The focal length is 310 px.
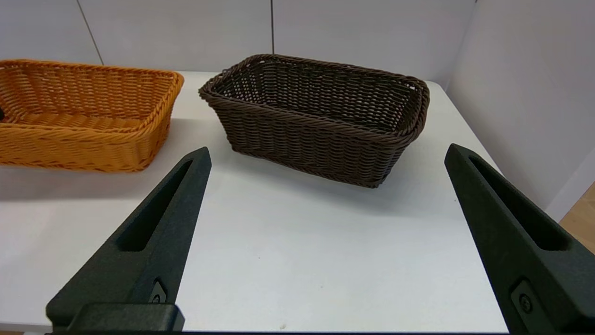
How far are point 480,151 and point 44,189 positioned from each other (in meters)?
0.603

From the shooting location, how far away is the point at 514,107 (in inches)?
18.07

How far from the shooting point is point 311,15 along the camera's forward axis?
2.009 ft

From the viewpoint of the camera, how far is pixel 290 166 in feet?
1.370

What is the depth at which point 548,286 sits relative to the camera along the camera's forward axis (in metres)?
0.067

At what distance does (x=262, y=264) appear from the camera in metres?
0.299

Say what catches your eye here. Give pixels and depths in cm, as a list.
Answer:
- dark basket (317, 142): 36.1 cm

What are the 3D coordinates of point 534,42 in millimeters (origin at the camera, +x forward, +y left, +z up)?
(424, -333, 175)

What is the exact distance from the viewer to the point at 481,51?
55.2cm

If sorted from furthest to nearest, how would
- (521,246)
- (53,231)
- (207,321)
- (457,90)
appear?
(457,90)
(53,231)
(207,321)
(521,246)

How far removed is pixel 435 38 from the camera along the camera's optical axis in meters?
0.626

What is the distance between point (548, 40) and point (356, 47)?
33.5 cm

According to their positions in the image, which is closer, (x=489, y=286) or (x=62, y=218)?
(x=489, y=286)

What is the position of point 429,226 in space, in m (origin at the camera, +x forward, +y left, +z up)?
(0.339, -0.147, -0.065)

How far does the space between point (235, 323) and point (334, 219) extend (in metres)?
0.149

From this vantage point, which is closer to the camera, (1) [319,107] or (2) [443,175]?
(2) [443,175]

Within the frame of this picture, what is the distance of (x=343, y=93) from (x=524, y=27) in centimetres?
27.8

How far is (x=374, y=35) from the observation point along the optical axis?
0.629 meters
